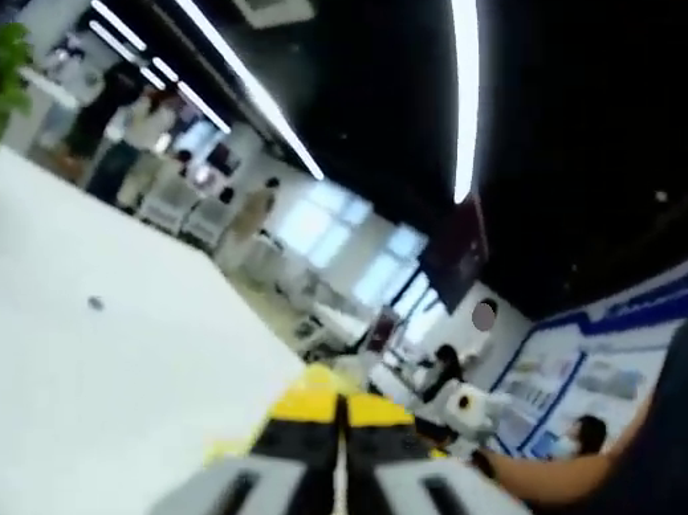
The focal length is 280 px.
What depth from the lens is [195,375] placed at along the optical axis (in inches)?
17.44

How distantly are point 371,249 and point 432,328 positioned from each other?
168.9 cm

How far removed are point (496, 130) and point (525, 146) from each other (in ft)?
0.993

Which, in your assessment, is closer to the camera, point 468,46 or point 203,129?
point 468,46

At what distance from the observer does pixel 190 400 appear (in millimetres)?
369

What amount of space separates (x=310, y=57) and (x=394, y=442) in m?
3.596

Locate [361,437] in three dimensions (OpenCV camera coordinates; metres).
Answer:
(0.005, 0.053, 0.069)

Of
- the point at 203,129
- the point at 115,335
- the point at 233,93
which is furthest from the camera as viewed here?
the point at 203,129

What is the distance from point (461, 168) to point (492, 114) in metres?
0.590

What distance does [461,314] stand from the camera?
406.5 centimetres

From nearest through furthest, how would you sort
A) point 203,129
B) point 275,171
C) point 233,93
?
point 233,93, point 203,129, point 275,171

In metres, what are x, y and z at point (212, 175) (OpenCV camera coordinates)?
(-1.704, -1.072, 3.225)

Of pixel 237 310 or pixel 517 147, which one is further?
pixel 517 147

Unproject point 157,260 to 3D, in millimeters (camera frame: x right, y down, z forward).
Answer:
(-589, 7, 735)

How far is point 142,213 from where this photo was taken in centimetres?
198.7

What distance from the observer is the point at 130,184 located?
7.154 ft

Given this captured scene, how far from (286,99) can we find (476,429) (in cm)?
452.9

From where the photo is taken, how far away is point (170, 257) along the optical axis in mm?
837

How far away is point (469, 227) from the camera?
999 mm

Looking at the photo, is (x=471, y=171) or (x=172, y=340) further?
(x=471, y=171)

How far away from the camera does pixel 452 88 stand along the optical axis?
6.794 feet

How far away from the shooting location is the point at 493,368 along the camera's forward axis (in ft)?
11.931

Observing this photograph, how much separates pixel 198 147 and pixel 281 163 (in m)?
1.879
